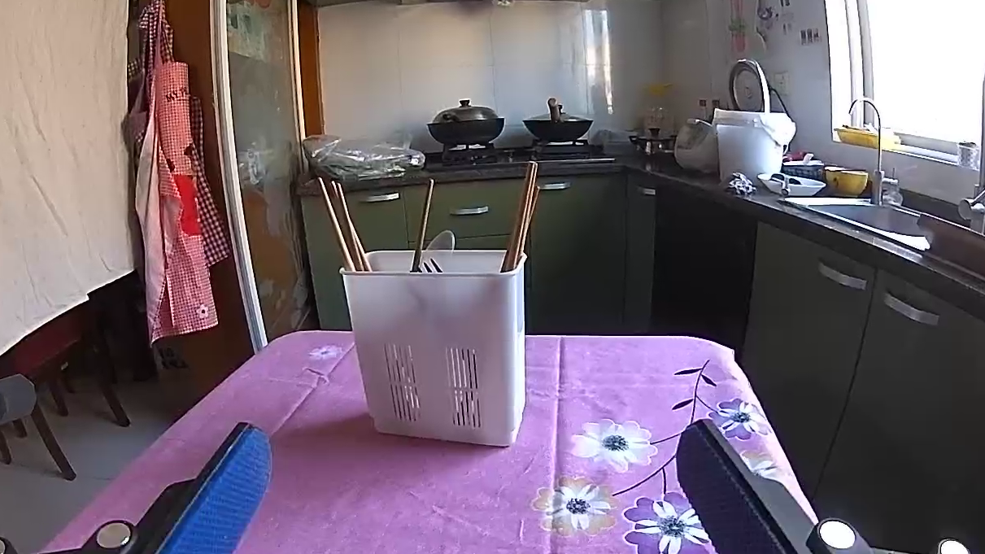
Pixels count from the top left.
The white slotted plastic utensil caddy at (438, 340) has a width of 139 millimeters.
Between the chopstick at (347, 256) and the white slotted plastic utensil caddy at (438, 340), the distance is 102 millimeters.
The camera sees the chopstick at (347, 256) at a depth of 402 millimeters.
